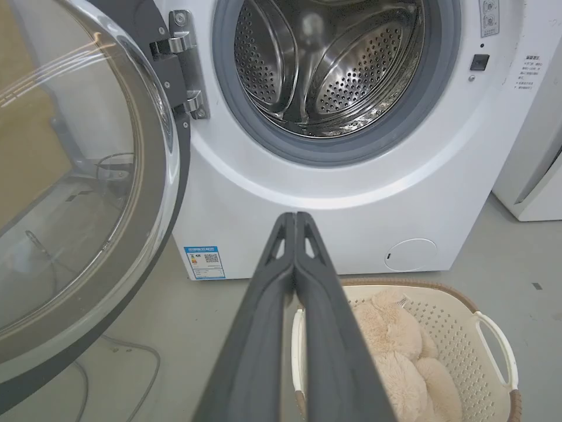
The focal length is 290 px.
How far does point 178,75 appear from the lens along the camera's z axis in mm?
366

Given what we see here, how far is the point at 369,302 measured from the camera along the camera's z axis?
1.666 ft

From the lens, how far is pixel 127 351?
60.4 cm

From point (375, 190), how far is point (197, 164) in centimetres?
32.0

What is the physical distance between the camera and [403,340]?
45.0 cm

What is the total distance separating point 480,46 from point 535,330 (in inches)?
23.18

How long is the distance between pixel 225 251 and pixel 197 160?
0.722 feet

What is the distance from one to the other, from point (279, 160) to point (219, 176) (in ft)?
0.35

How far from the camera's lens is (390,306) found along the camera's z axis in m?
0.49

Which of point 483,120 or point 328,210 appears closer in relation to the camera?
point 483,120

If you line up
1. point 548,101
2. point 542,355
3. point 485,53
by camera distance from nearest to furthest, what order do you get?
1. point 485,53
2. point 542,355
3. point 548,101

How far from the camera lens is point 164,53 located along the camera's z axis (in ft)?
1.16

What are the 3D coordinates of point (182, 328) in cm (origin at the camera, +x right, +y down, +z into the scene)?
(-21.3, 25.3, 63.5)

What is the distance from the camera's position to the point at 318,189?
0.53m

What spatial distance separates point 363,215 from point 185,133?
34.6 cm

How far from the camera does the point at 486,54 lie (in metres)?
0.37

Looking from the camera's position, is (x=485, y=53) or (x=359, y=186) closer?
(x=485, y=53)

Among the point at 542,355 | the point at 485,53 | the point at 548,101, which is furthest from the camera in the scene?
the point at 548,101

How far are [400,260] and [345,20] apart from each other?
588 millimetres

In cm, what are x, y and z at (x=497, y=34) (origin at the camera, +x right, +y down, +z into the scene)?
(29.8, -24.3, 35.5)

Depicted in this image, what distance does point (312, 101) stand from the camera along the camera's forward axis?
31.59 inches

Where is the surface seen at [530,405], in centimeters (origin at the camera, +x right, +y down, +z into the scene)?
(43.9, 34.7, 46.0)

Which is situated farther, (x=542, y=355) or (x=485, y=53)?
(x=542, y=355)
